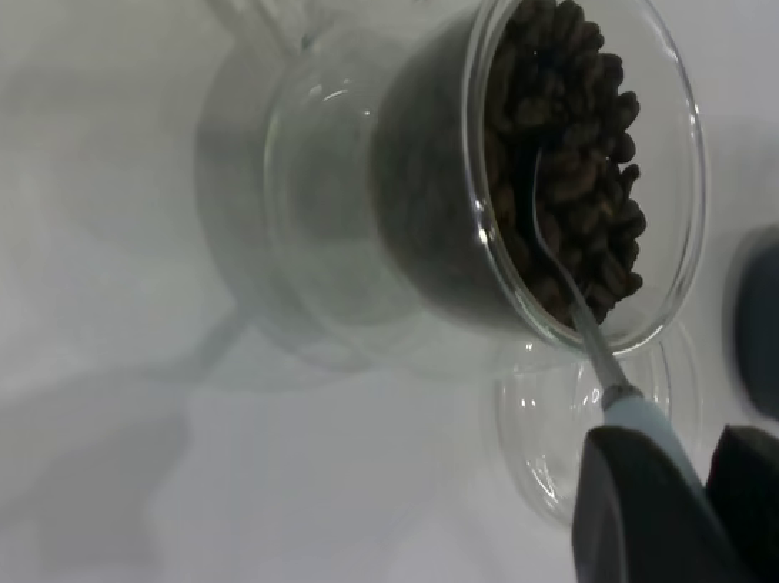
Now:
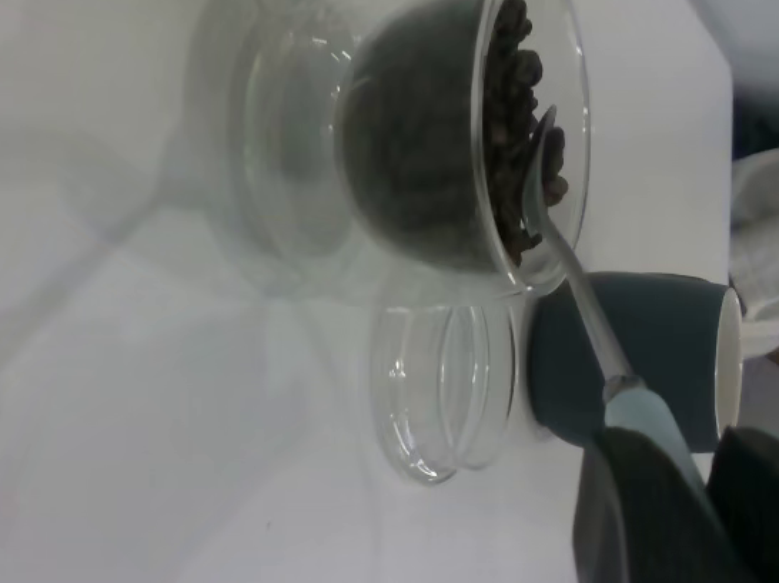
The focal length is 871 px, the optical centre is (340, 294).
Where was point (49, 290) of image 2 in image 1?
[63, 451]
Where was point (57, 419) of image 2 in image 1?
[97, 576]
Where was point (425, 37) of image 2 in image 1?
[414, 96]
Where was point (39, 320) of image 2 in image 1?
[57, 484]
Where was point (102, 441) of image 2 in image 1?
out of view
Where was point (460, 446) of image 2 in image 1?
hidden
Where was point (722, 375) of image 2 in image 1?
out of view
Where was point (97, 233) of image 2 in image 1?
[111, 377]
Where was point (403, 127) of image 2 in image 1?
[409, 203]
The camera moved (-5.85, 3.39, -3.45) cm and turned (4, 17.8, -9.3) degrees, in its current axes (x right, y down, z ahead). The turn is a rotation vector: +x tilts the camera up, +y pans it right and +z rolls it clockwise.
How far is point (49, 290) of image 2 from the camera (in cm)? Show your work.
In image 1: (63, 451)
Lens distortion: small
Corrected for the turn = (63, 451) rotated by (-4, -17.8, 9.3) degrees = (-320, 467)
Disparity in x = -320 − 49 = -369 px
Pixels from centre = -320 − 340 = -660 px
Depth = (focal length × move right − pixels from centre × move ahead) ÷ disparity = (871 × (-5.85) − (-660) × (-3.45)) ÷ (-369) = (-5095.35 − 2277) ÷ (-369) = -7372.35 ÷ (-369) = 20.0 cm
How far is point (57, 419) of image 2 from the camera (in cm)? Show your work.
In image 1: (97, 576)
Lens distortion: small
Corrected for the turn = (97, 576) rotated by (-4, -17.8, 9.3) degrees = (-305, 622)
Disparity in x = -305 − 57 = -362 px
Pixels from centre = -305 − 340 = -645 px
Depth = (focal length × move right − pixels from centre × move ahead) ÷ disparity = (871 × (-5.85) − (-645) × (-3.45)) ÷ (-362) = (-5095.35 − 2225.25) ÷ (-362) = -7320.6 ÷ (-362) = 20.2 cm
